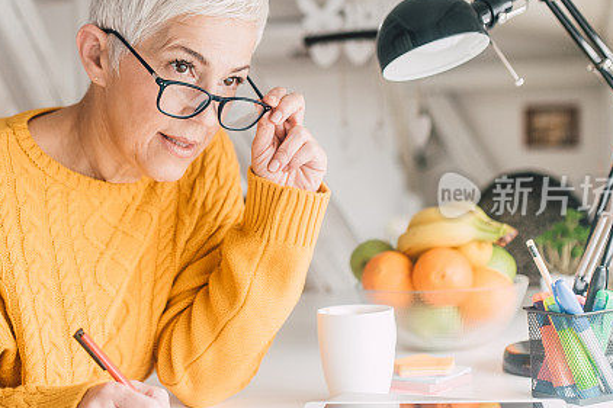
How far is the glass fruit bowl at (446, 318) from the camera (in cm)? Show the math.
Opposite edges: (366, 301), (528, 284)
Physical size ≈ 25.5 cm
Size in pixels = √((528 − 366)² + (301 − 284)²) = 163 px
Focal length ≈ 870 px
Distance = focal length × physical size ÷ size in pixels = 870 × 25.5 ÷ 163 = 136.1 cm
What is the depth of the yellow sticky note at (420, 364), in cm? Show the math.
Opposite edges: (394, 366), (454, 364)
Physical size ≈ 8.5 cm
Size in pixels = √((454 − 394)² + (366 − 364)²) = 60 px
Distance = focal length × physical size ÷ size in pixels = 870 × 8.5 ÷ 60 = 123.2 cm
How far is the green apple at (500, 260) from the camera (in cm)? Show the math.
Opposite edges: (490, 256), (517, 270)
Physical size ≈ 4.9 cm
Size in pixels = √((517 − 490)² + (270 − 256)²) = 30 px
Distance = focal length × physical size ÷ size in pixels = 870 × 4.9 ÷ 30 = 142.1 cm
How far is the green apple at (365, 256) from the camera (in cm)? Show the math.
Opposite edges: (353, 275), (390, 243)
Physical size ≈ 8.8 cm
Size in pixels = √((390 − 353)² + (275 − 243)²) = 49 px
Distance = focal length × physical size ÷ size in pixels = 870 × 8.8 ÷ 49 = 156.2 cm
